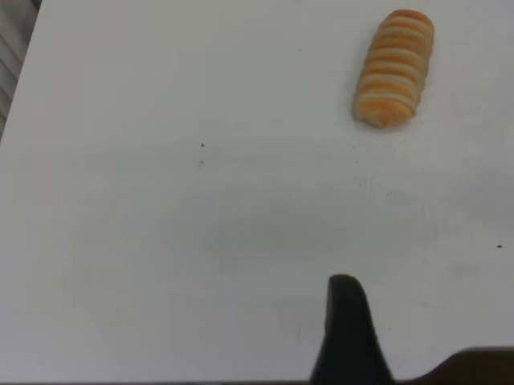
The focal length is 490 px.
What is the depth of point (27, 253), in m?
0.47
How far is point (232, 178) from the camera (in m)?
0.49
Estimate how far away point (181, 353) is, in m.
0.42
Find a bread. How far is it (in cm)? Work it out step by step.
Pixel: (391, 82)
Edge pixels: (364, 61), (425, 76)
Apparent span = √((425 - 364)² + (76 - 61)²) = 63 px
Real span ≈ 6.4 cm
Distance from the camera = focal length × real span / apparent span = 490 × 6.4 / 63 = 49.8 cm
